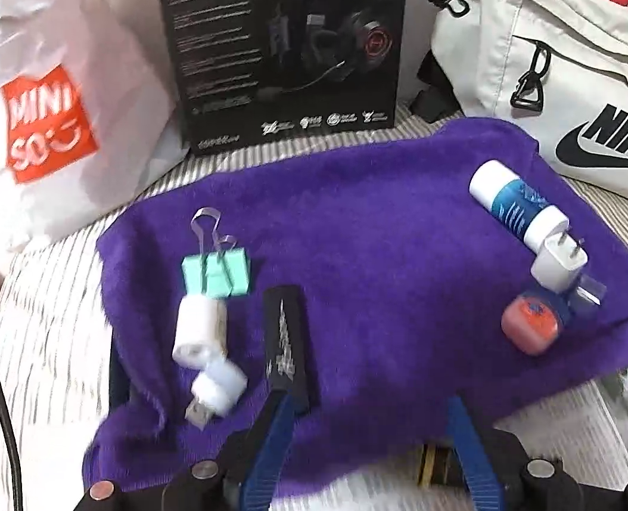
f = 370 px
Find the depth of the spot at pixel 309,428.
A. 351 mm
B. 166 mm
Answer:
B
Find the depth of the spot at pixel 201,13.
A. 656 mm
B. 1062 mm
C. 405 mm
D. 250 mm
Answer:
D
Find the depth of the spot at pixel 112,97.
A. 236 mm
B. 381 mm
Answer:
A
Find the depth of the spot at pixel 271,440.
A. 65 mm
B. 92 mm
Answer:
B
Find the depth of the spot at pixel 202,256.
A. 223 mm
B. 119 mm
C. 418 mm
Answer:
A
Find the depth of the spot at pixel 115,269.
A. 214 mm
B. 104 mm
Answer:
A
